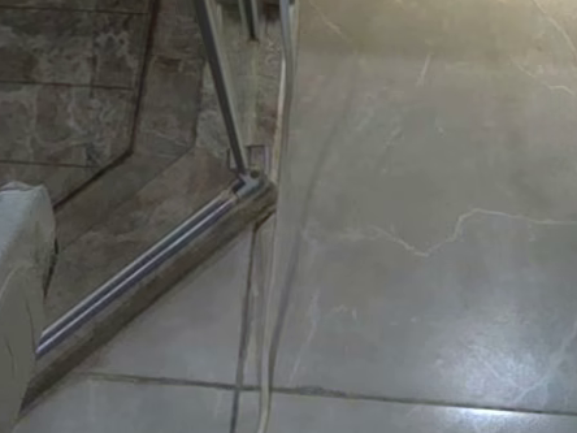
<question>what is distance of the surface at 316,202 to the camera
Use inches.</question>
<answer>Somewhere near 29.2 in.</answer>
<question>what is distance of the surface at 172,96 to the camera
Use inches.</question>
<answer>Somewhere near 30.3 in.</answer>
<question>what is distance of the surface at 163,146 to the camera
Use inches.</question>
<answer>Somewhere near 29.2 in.</answer>
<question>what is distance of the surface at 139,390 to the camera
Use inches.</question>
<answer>Somewhere near 27.0 in.</answer>
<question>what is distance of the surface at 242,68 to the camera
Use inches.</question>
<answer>Somewhere near 28.4 in.</answer>
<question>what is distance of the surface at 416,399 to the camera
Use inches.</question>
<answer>Somewhere near 26.8 in.</answer>
